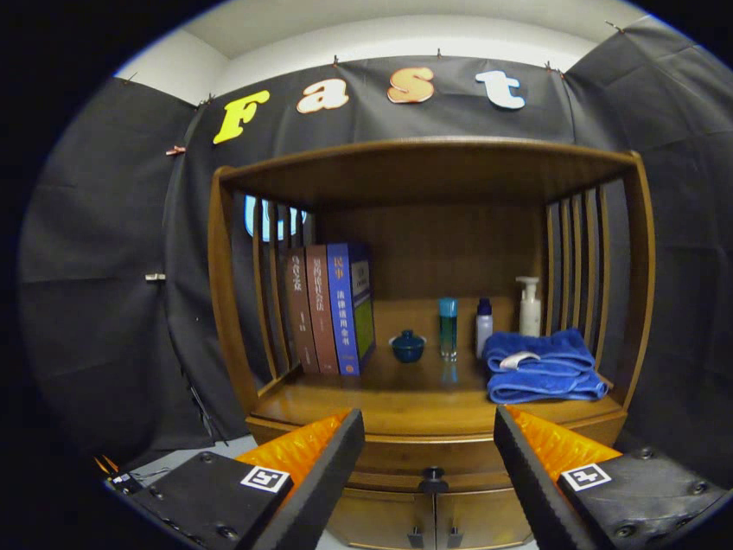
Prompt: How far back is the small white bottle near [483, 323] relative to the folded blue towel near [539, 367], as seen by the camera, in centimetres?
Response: 22.2 cm.

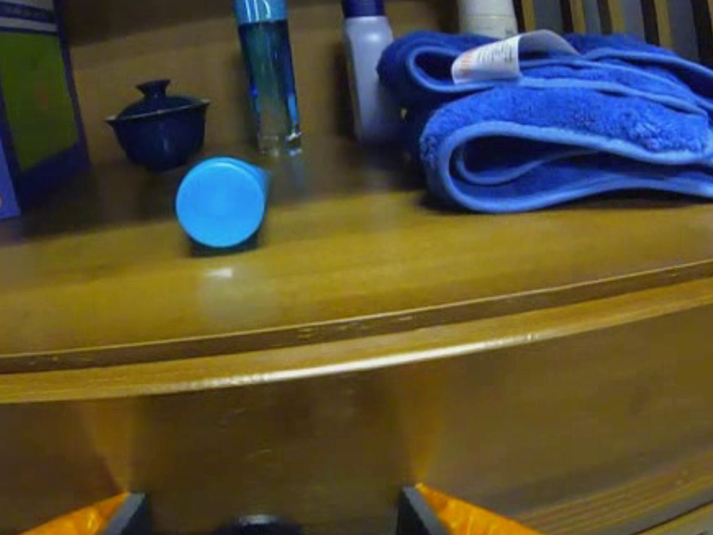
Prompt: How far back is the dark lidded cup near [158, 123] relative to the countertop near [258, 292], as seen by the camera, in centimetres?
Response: 21.1 cm.

